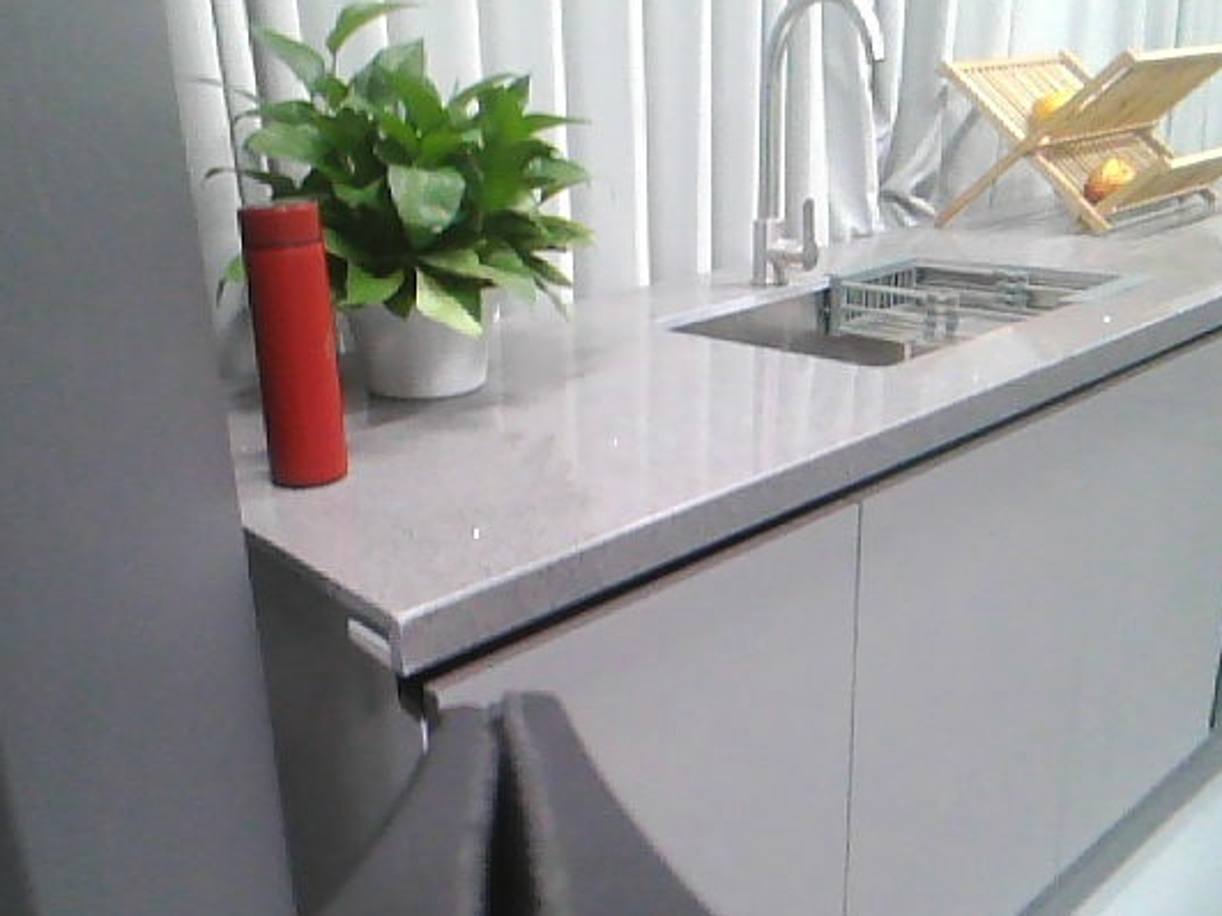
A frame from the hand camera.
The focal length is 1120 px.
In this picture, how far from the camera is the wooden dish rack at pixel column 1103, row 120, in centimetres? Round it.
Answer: ~193 centimetres.
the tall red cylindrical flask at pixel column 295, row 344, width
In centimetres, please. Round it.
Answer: ~6 centimetres.
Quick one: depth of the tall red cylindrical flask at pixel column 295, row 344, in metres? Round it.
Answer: ~0.91 metres.
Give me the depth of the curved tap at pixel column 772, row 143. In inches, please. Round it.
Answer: ~69 inches.
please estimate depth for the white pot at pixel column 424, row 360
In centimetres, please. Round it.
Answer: ~117 centimetres.
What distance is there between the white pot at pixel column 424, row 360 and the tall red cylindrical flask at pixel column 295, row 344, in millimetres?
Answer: ~267 millimetres.
